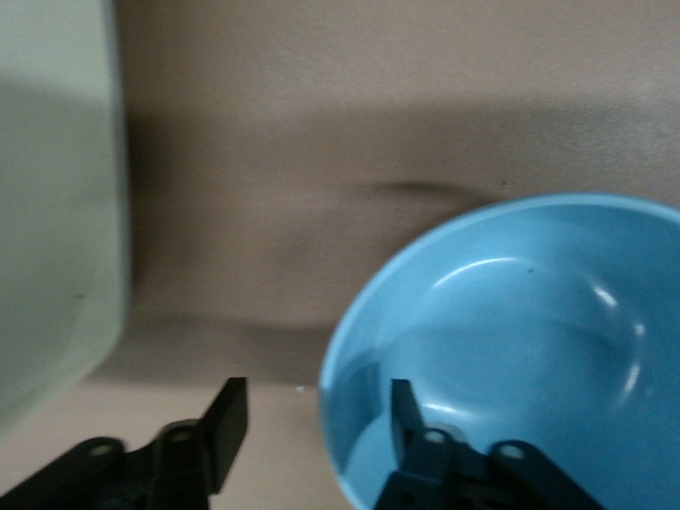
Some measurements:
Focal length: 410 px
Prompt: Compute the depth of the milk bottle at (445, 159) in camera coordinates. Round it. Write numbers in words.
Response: not in frame

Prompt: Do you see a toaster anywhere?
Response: no

Prompt: Point to the blue bowl.
Response: (521, 340)

Prompt: what is distance between pixel (479, 404) and pixel (218, 220)
Round it. Write numbers in words.
Response: thirteen centimetres

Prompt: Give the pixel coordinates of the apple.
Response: no apple visible

